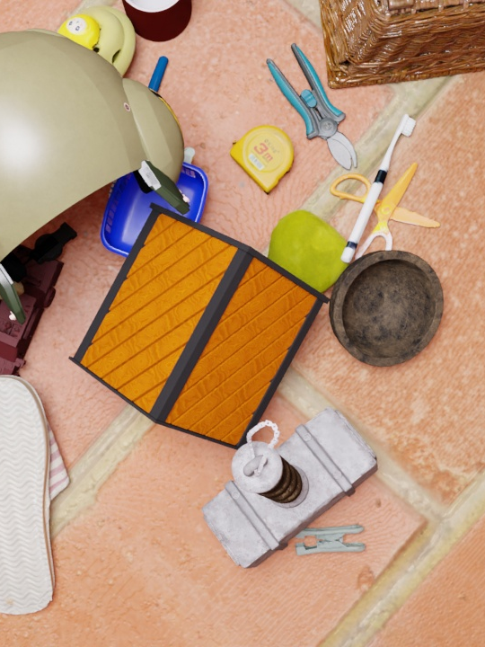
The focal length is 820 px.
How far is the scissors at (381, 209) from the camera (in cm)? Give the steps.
Edges: (333, 195), (417, 163)
Actual size across the view ≈ 9.7 cm
Size in the image = √((417 − 333)² + (195 − 163)²) = 90 px
Depth = focal length × actual size / size in the image = 820 × 9.7 / 90 = 88.4 cm
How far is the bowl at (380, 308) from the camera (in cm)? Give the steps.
Edges: (386, 250), (386, 366)
Actual size across the view ≈ 12.2 cm
Size in the image = 366 − 250 = 116 px
Depth = focal length × actual size / size in the image = 820 × 12.2 / 116 = 86.2 cm
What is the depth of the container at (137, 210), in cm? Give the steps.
Edges: (100, 231), (208, 179)
Actual size across the view ≈ 12.8 cm
Size in the image = √((208 − 100)² + (231 − 179)²) = 120 px
Depth = focal length × actual size / size in the image = 820 × 12.8 / 120 = 87.5 cm
